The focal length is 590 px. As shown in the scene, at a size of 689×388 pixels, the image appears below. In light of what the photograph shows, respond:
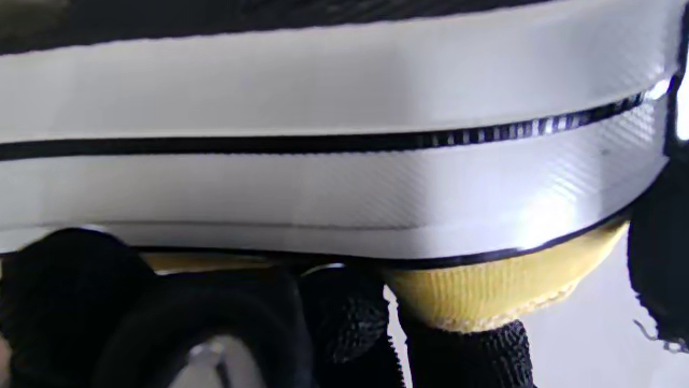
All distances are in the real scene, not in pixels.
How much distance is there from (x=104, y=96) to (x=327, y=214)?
0.03 m

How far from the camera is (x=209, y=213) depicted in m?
0.08

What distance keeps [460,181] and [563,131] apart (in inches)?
0.50

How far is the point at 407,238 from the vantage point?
7.5 centimetres

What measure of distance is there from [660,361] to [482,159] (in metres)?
0.66

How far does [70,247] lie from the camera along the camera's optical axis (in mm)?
72

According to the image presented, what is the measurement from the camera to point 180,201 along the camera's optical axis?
3.04 inches

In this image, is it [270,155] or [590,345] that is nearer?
[270,155]

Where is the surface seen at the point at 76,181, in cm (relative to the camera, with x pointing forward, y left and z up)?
(7.8, 3.5, 0.2)

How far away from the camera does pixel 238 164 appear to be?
73 millimetres

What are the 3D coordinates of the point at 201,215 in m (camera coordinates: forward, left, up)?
(0.078, 0.019, -0.003)

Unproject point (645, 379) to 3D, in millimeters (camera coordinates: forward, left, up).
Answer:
(597, -311, -193)

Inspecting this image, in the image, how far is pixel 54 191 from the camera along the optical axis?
7.9 centimetres

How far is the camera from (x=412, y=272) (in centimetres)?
7.9

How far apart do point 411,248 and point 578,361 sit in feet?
1.92

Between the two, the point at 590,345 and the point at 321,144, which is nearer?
the point at 321,144

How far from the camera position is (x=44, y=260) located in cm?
7.1

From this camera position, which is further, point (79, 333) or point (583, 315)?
point (583, 315)

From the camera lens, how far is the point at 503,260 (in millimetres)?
77

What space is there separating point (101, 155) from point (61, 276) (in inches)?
0.63

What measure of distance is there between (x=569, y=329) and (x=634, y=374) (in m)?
0.08
